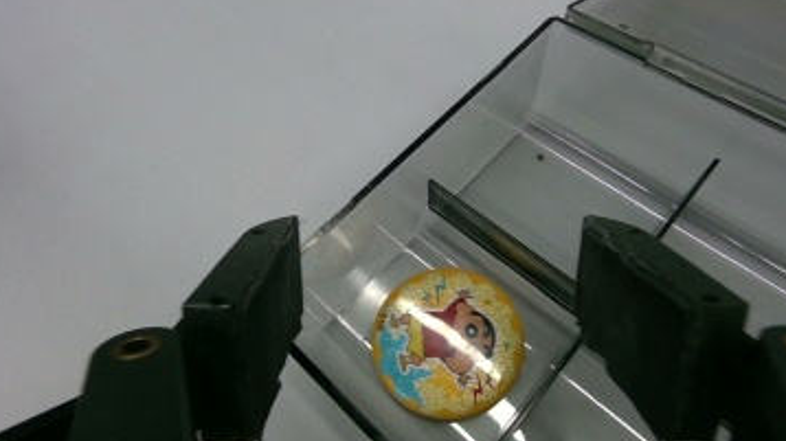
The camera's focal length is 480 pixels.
I'm about to grab the round yellow glitter badge at x=446, y=338. How wide is it?

Approximately 4.3 cm

Let me know the depth of the round yellow glitter badge at x=446, y=338.

Approximately 13.7 cm

